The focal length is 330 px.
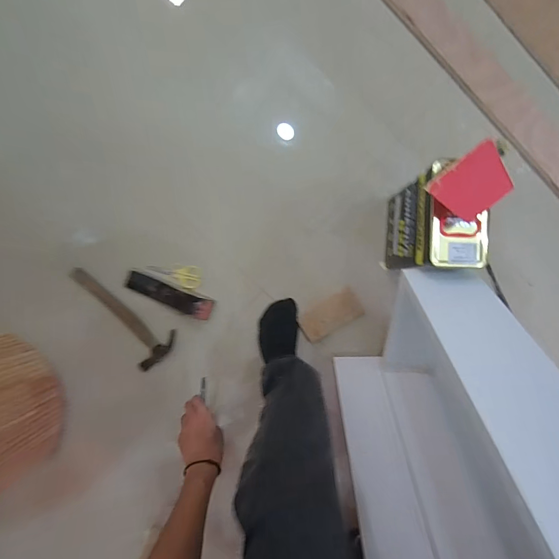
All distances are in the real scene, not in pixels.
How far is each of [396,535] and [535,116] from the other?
2.708ft

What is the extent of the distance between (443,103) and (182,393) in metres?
0.864

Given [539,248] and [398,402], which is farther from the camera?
[539,248]

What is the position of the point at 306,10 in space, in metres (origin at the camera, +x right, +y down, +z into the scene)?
(0.059, -0.581, 0.719)

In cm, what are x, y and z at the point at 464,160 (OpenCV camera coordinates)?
(26.5, -17.1, 47.8)

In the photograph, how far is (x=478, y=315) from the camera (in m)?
0.487

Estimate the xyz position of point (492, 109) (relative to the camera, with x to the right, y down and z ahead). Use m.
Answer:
(0.475, -0.378, 0.741)

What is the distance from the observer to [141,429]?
1.093 metres

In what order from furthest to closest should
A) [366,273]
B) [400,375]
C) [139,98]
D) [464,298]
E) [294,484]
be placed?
1. [139,98]
2. [366,273]
3. [400,375]
4. [464,298]
5. [294,484]

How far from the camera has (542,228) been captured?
0.721 m

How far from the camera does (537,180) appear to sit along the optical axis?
721 mm

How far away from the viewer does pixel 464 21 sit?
0.715 meters

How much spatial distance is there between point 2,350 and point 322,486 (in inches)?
28.43

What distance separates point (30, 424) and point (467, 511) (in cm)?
81.1

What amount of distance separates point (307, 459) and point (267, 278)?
0.451m

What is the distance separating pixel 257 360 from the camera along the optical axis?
76.4 cm

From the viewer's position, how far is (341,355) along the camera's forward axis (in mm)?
754

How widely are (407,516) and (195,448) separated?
1.120ft

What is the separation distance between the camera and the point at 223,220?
77.5cm

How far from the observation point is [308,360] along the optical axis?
74.7cm

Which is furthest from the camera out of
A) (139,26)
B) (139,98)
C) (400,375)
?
(139,98)

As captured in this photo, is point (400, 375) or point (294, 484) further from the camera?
point (400, 375)
